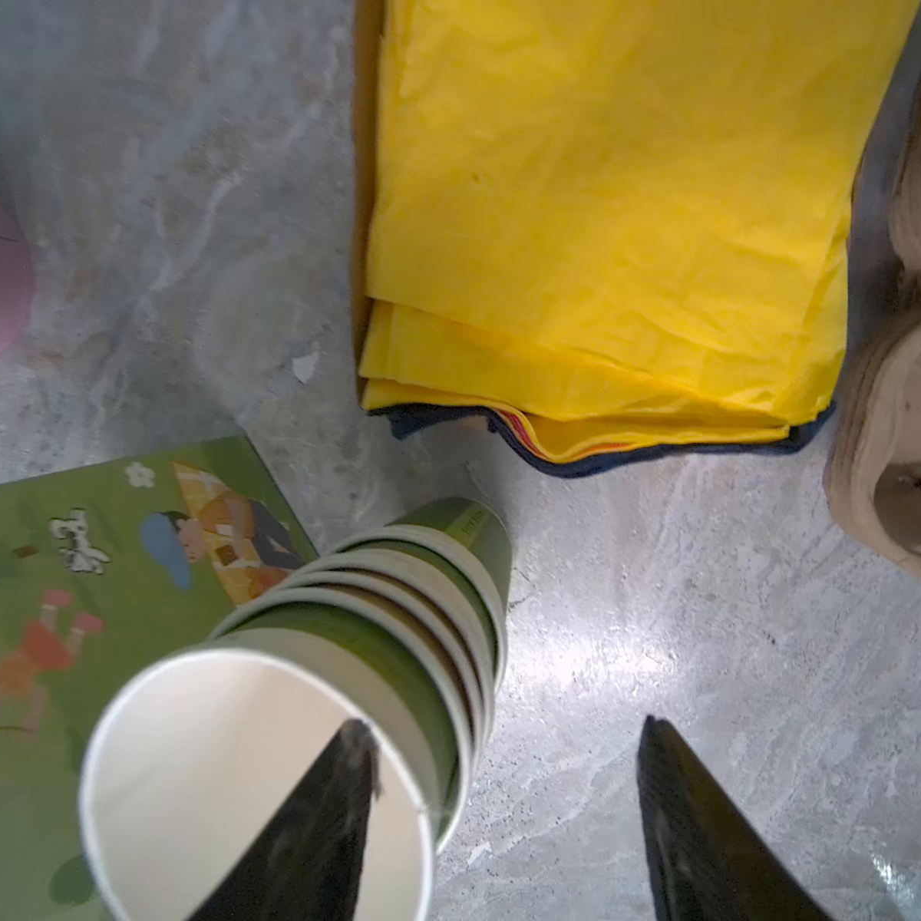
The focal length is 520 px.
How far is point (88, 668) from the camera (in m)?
0.183
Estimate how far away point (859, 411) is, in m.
0.232
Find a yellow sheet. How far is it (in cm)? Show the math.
Pixel: (622, 148)
Endpoints: (378, 193), (847, 223)
Apparent span = √((847 - 378)² + (223 - 193)²) = 470 px
Physical span ≈ 20.8 cm
Distance = focal length · physical span / apparent span = 520 · 20.8 / 470 = 23.0 cm
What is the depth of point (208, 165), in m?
0.311
